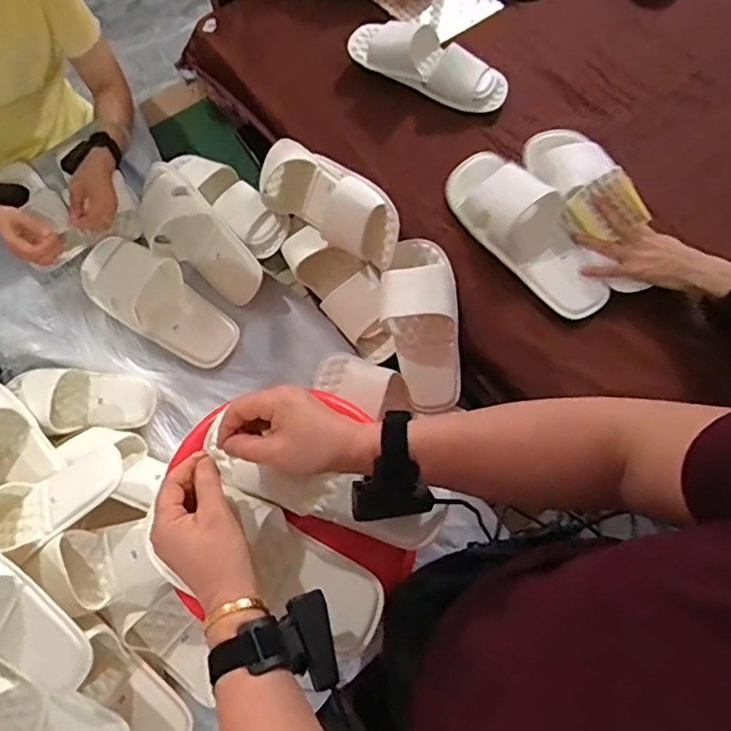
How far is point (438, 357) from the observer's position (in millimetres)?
801

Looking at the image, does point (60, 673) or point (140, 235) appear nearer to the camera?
point (60, 673)

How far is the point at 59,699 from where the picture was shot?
24.17 inches

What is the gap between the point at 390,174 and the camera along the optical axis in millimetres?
845

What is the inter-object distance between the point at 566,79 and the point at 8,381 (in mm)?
975

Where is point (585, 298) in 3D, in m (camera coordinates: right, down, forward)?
(0.297, -0.092, 0.793)

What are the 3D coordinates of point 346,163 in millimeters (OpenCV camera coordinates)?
(-30, -303, 863)

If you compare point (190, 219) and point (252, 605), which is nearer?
point (252, 605)

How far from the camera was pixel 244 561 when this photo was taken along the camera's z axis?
0.449 m

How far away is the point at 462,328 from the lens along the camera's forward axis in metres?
0.800

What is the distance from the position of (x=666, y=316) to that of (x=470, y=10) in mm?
611

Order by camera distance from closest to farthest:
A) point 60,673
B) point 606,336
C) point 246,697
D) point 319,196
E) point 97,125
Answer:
point 246,697 → point 60,673 → point 606,336 → point 319,196 → point 97,125

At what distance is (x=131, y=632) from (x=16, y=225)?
1.957 ft

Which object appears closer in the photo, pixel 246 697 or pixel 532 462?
pixel 246 697

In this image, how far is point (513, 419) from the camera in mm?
443

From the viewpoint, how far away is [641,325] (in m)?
0.784

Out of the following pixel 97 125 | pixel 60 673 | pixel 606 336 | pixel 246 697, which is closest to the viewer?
pixel 246 697

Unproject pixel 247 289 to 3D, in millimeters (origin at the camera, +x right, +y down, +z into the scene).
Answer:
(-181, -116, 878)

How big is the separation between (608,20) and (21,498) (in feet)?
3.717

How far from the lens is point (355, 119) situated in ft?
2.875

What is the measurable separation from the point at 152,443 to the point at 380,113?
1.971 feet

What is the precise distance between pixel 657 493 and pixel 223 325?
0.639m

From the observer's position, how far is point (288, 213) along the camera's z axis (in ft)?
3.010
